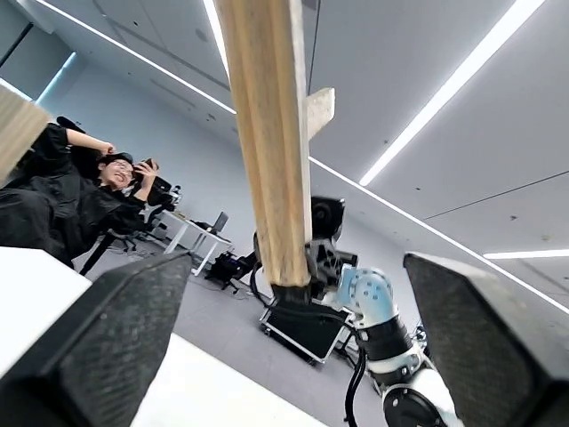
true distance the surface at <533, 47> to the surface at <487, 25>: 266mm
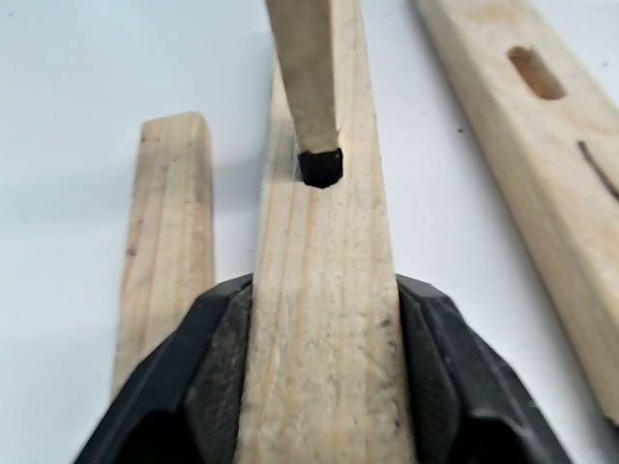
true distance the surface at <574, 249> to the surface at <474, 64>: 83mm
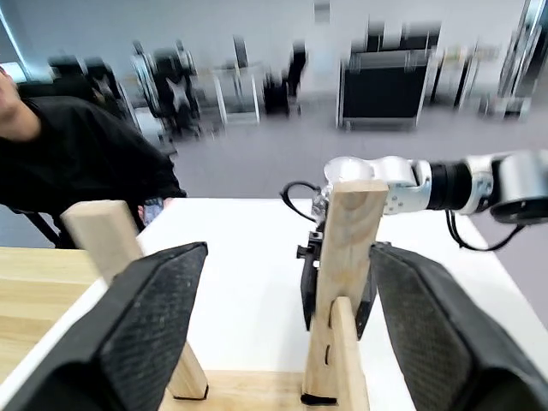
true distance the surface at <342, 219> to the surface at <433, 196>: 178mm
